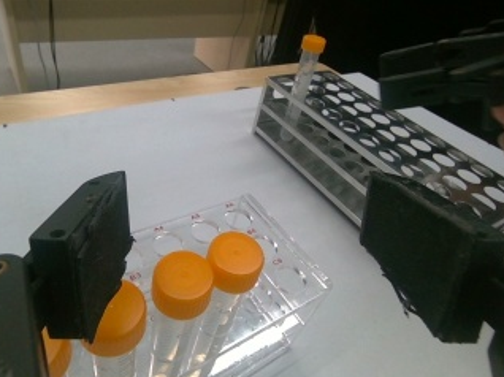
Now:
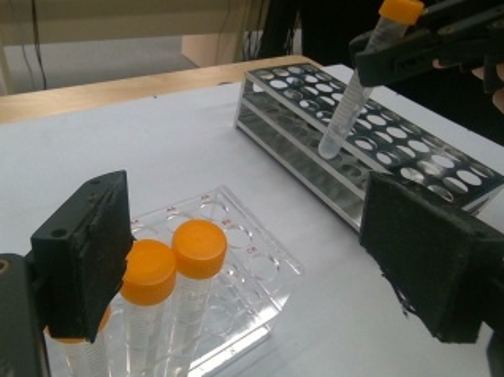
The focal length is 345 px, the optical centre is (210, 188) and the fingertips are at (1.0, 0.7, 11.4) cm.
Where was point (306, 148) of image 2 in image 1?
[326, 156]
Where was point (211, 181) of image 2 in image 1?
[231, 188]
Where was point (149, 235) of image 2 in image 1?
[174, 242]
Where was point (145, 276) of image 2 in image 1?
[182, 289]
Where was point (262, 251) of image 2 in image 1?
[288, 263]
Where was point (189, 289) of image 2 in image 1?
[221, 301]
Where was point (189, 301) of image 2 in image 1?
[219, 314]
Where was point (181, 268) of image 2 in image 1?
[217, 282]
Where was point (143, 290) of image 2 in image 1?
[180, 304]
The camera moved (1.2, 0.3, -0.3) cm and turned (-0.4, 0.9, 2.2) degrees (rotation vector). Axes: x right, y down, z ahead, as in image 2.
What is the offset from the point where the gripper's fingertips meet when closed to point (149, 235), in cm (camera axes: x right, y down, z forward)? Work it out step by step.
Same point in image 1: (174, 242)
Lens distortion: small
Corrected for the turn = (174, 242) rotated by (0.4, -0.9, -2.2) degrees = (171, 241)
Shift in x = 171 - 149 = 22 px
Pixels from centre = 171 - 210 = -39 px
Depth = (focal length * move right - pixels from centre * move ahead) / shift = (345 * 1.2 - (-39) * (-0.3)) / 22 = (414 - 11.7) / 22 = 402.3 / 22 = 18.3 cm
Right of the camera = (x - centre x) * depth / focal length = (149 - 210) * 18.3 / 345 = -3.2 cm
Down from the camera = (y - centre y) * depth / focal length = (235 - 188) * 18.3 / 345 = 2.5 cm
From the fingertips = (right, down, depth) - fingertips = (-3.2, 2.5, 18.3) - (1.0, 0.7, 11.4) = (-4.2, 1.8, 6.9) cm
Would the fingertips close on that exact spot? no
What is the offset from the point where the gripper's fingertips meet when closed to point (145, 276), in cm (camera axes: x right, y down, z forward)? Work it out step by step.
Same point in image 1: (182, 289)
Lens distortion: small
Corrected for the turn = (182, 289) rotated by (0.4, -0.9, -2.2) degrees = (180, 288)
Shift in x = 180 - 145 = 35 px
Pixels from centre = 180 - 210 = -30 px
Depth = (focal length * move right - pixels from centre * move ahead) / shift = (345 * 1.2 - (-30) * (-0.3)) / 35 = (414 - 9) / 35 = 405 / 35 = 11.6 cm
Right of the camera = (x - centre x) * depth / focal length = (145 - 210) * 11.6 / 345 = -2.2 cm
Down from the camera = (y - centre y) * depth / focal length = (276 - 188) * 11.6 / 345 = 3.0 cm
From the fingertips = (right, down, depth) - fingertips = (-2.2, 3.0, 11.6) - (1.0, 0.7, 11.4) = (-3.2, 2.3, 0.2) cm
Would the fingertips close on that exact spot? no
